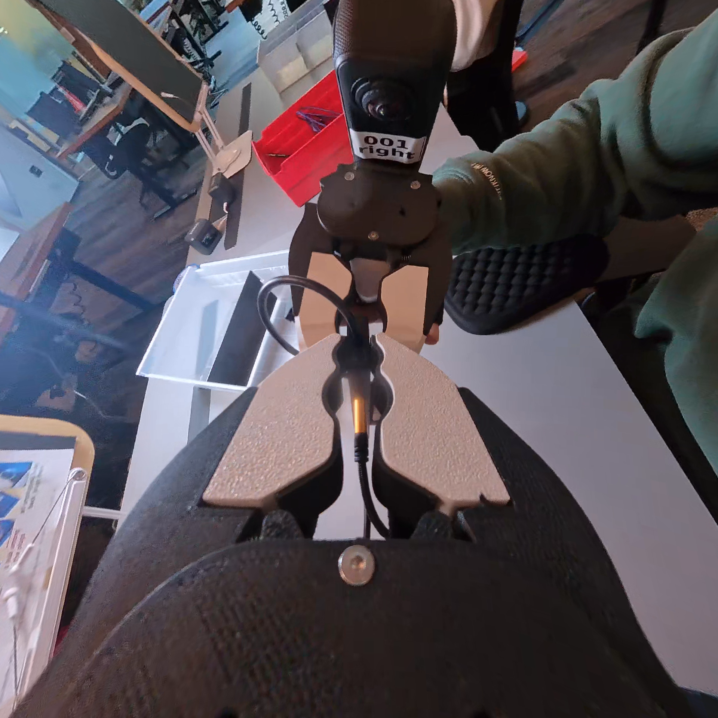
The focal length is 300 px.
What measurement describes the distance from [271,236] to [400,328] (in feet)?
2.153

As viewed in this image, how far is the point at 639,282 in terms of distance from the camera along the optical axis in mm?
410

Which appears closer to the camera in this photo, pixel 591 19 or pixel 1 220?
pixel 1 220

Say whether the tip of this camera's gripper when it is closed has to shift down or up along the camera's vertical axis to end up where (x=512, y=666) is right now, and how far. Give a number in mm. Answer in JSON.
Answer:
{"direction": "down", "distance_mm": 50}

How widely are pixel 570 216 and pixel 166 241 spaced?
324.3 centimetres

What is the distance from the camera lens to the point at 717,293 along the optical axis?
21.8 cm

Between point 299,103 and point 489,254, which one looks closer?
point 489,254

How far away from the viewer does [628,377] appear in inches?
12.05

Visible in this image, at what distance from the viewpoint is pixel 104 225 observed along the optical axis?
3.646 m

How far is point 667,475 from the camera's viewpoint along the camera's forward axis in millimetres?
255

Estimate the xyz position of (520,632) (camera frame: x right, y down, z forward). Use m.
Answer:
(0.023, 0.039, 0.043)

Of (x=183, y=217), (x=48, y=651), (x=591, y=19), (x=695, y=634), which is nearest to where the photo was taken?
(x=695, y=634)

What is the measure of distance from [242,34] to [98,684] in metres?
6.400

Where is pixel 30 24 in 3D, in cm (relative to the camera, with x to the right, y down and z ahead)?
(-404.8, -412.7, 371.6)

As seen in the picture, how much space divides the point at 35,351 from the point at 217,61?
4981 mm

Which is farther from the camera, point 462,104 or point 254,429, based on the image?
point 462,104

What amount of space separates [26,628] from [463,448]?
1.456 ft

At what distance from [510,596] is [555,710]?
0.038 feet

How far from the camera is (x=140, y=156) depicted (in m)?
2.891

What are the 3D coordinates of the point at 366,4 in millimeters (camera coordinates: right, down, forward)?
(3, -117, 99)

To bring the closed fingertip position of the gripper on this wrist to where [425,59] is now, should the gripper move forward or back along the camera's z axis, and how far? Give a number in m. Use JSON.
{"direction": "back", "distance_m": 0.042}

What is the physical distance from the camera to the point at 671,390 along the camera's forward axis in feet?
0.923

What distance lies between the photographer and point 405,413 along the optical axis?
86 millimetres

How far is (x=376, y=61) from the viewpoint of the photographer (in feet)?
0.343

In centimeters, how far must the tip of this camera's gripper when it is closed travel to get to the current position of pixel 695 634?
32.8

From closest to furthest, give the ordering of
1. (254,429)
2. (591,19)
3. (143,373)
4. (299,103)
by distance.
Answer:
(254,429), (143,373), (299,103), (591,19)

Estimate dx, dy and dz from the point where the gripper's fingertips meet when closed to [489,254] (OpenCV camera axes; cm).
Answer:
(16.9, -12.6, 24.5)
